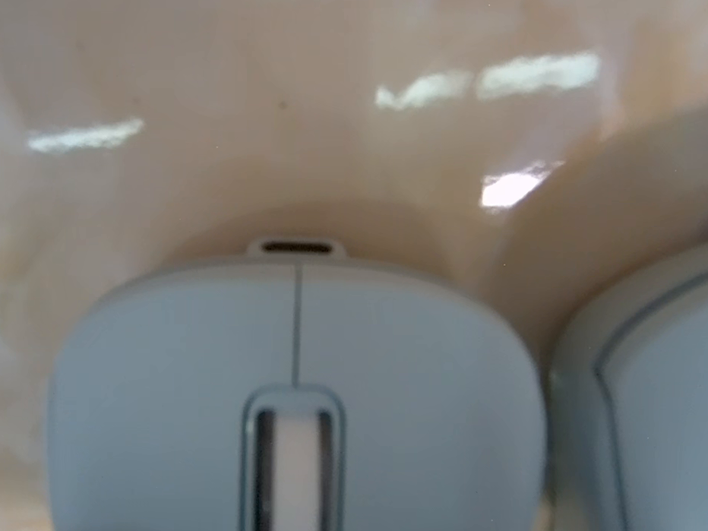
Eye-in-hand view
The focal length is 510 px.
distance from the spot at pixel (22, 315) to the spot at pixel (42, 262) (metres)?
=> Close to 0.010 metres.
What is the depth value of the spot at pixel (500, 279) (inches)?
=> Roughly 2.9 inches from the viewpoint.
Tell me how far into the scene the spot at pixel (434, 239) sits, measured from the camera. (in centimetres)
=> I'd say 6.8 centimetres.
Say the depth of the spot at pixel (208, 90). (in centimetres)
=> It's about 5.5 centimetres away.
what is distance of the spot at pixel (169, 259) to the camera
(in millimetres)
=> About 66 millimetres.
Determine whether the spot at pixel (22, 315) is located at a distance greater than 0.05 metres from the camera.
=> Yes.
